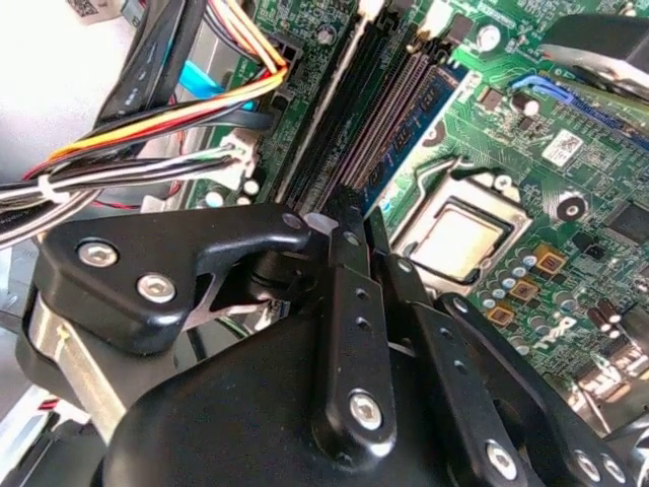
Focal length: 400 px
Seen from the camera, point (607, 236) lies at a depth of 7.3 inches.
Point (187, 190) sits 7.4 inches from the camera.
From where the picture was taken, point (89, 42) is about 6.6 inches away.
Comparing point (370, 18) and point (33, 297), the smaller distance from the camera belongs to point (33, 297).
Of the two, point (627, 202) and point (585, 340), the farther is point (585, 340).
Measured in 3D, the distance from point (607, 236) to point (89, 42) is 9.7 inches.
